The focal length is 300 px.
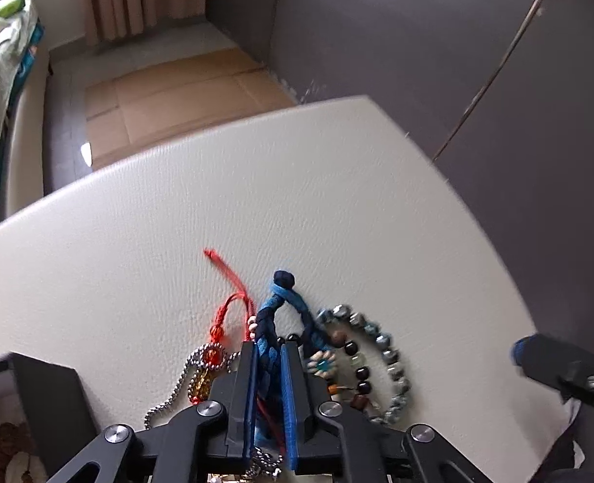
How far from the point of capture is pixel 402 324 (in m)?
0.164

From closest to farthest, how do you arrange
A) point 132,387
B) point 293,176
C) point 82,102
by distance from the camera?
point 132,387 < point 293,176 < point 82,102

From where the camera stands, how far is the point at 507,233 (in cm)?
49.0

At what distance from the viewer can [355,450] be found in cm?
5.9

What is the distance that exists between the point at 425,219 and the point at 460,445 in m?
0.154

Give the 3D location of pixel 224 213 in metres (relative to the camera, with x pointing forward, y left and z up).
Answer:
(0.175, 0.043, 0.017)

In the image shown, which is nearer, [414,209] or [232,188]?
[232,188]

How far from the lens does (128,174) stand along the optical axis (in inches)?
6.92

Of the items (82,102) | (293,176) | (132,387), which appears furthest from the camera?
(82,102)

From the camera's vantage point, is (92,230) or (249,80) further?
(249,80)

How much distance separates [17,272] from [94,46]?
4.922 feet

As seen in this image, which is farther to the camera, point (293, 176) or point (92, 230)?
point (293, 176)

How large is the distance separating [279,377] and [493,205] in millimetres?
572

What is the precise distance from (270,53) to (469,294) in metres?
1.066

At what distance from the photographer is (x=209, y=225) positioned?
0.555ft

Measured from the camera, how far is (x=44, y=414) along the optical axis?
6.8 cm

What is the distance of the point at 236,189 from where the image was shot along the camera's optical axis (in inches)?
7.27

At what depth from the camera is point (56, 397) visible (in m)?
0.082

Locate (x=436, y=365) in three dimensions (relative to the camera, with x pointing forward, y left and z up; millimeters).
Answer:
(155, -85, -71)

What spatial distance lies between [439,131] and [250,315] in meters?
0.585

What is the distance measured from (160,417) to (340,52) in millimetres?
835

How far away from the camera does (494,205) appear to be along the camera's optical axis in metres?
0.500

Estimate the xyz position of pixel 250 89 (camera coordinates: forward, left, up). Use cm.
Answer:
(93.2, 14.7, 52.7)
